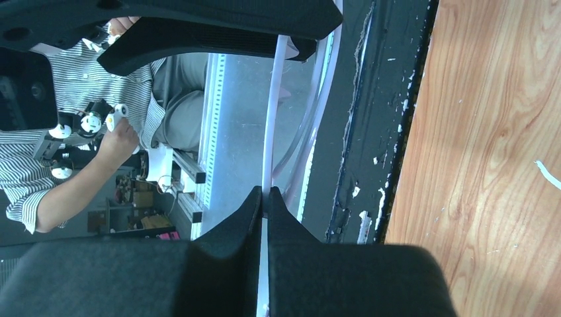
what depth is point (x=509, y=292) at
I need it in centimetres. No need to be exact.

20 cm

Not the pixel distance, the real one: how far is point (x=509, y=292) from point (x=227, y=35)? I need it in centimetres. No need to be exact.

26 cm

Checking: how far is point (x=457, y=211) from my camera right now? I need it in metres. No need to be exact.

0.23 m

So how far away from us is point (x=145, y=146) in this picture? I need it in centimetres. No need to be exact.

95 cm

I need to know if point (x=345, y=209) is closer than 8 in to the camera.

No

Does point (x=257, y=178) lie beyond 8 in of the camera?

Yes

